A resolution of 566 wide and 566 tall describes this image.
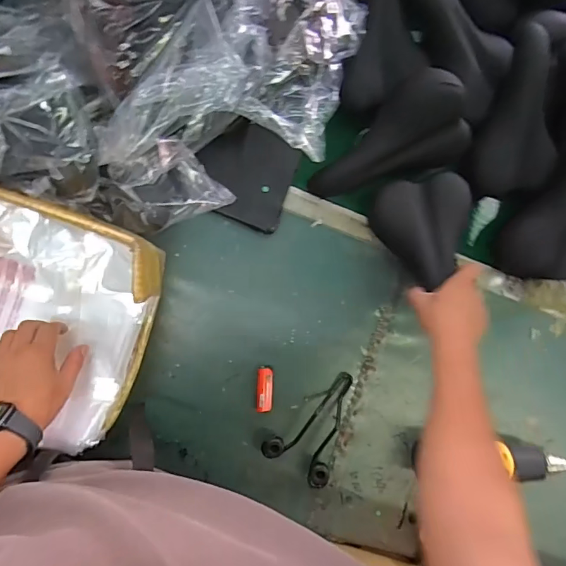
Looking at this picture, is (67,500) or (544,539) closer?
(67,500)

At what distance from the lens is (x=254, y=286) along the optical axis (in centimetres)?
74.6

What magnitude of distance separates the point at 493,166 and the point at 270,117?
413 millimetres

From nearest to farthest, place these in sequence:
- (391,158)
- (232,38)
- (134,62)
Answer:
(134,62) → (232,38) → (391,158)

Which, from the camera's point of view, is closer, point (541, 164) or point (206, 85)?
point (206, 85)

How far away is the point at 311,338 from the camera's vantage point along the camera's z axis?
2.511 ft

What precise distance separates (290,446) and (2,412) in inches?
16.60

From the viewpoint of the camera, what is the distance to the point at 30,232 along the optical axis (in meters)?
0.604

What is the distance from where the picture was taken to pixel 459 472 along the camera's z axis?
0.452 metres

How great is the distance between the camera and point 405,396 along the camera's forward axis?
78.7 centimetres

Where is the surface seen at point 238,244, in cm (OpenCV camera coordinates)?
(-7.3, -6.2, 73.6)

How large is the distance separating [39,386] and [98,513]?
22.6cm

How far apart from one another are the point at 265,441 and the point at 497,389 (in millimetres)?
449

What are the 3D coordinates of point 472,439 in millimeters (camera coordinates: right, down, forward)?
(200, 166, 478)

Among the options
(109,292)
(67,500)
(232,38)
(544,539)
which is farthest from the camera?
(544,539)

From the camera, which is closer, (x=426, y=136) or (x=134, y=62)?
(x=134, y=62)

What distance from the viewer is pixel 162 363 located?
2.333 feet

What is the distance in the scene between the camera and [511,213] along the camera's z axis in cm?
80.2

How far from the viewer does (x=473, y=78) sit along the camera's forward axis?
72.6 cm

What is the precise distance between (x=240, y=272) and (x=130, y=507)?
42.2 centimetres

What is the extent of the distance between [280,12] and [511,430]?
2.664ft

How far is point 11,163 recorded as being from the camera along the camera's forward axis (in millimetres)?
512

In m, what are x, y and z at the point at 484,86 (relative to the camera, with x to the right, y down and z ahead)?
(0.324, -0.316, 0.727)
